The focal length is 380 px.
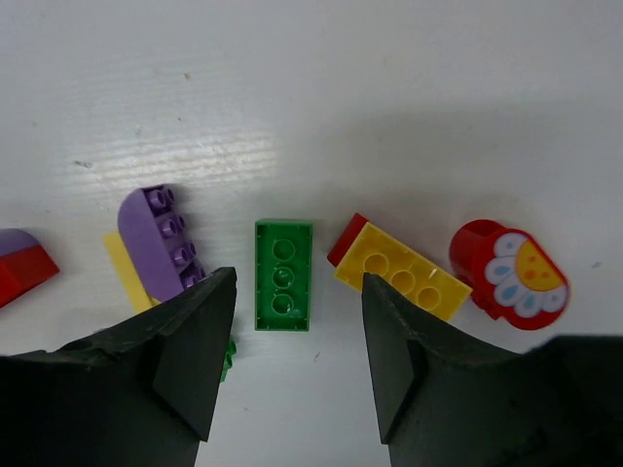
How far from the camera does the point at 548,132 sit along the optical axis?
0.713 ft

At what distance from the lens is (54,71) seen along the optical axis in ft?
0.664

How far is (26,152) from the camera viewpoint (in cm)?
21.0

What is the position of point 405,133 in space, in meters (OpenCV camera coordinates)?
(0.053, -0.058, 0.215)

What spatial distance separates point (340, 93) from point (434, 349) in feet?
0.556

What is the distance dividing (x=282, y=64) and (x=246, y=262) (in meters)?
0.112

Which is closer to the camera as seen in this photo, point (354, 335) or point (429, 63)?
point (429, 63)

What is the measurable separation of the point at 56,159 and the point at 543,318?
282 mm

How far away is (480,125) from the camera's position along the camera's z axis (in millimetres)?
215

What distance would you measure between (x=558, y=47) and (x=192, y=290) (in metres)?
0.230

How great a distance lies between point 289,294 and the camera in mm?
221

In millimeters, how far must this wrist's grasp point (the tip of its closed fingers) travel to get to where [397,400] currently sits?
72

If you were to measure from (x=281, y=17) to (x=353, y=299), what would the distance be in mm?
163

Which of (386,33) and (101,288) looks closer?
(386,33)

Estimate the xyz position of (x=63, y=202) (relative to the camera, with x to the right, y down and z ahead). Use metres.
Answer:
(-0.141, -0.020, 0.216)

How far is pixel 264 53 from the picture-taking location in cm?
20.5

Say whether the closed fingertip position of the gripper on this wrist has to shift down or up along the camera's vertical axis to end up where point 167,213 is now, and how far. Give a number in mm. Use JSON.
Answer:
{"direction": "up", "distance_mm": 29}

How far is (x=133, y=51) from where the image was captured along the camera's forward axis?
0.663 ft

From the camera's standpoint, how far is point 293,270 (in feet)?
0.717

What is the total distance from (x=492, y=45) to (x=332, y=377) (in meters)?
0.215

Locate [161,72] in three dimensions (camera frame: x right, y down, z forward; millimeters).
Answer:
(-81, -89, 205)

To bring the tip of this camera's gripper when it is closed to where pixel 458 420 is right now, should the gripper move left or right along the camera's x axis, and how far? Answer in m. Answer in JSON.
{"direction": "right", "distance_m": 0.028}

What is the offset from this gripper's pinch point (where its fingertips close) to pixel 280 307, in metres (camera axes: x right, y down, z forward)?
(-0.012, 0.024, 0.073)

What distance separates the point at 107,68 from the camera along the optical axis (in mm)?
203
